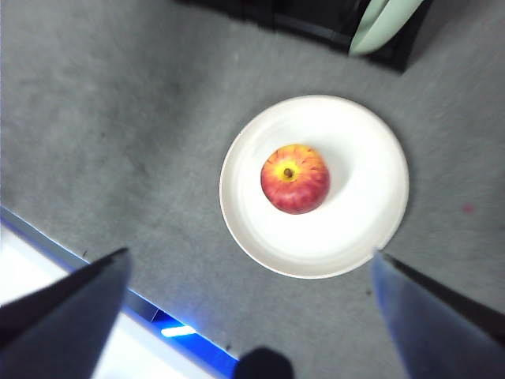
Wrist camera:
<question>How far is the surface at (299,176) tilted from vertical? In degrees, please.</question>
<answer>Approximately 83°.</answer>
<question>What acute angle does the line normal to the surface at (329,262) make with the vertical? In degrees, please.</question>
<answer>Approximately 24°.</answer>
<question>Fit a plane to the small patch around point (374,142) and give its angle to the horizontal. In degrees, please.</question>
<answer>Approximately 36°.</answer>
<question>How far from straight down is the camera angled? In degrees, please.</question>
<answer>Approximately 18°.</answer>
